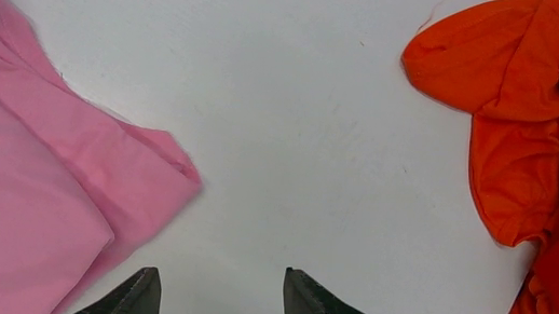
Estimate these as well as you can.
Question: how far is the orange cloth at pixel (488, 60) away from the gripper tips
a) 398 mm
b) 792 mm
Answer: a)

